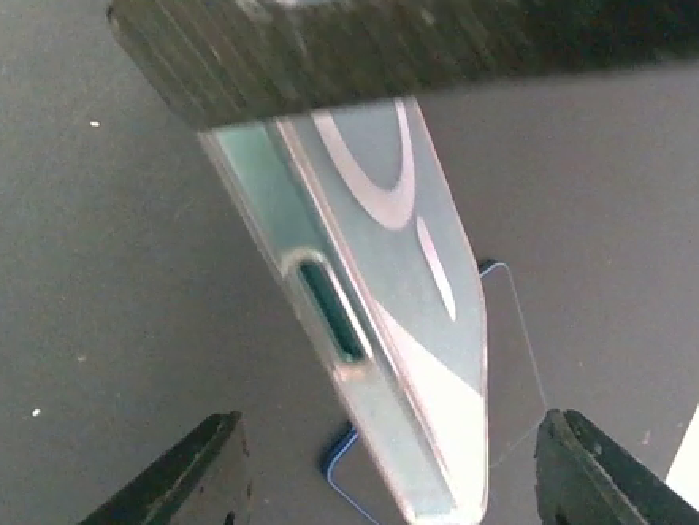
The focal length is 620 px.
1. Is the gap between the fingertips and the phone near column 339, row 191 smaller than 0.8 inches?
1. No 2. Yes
1. No
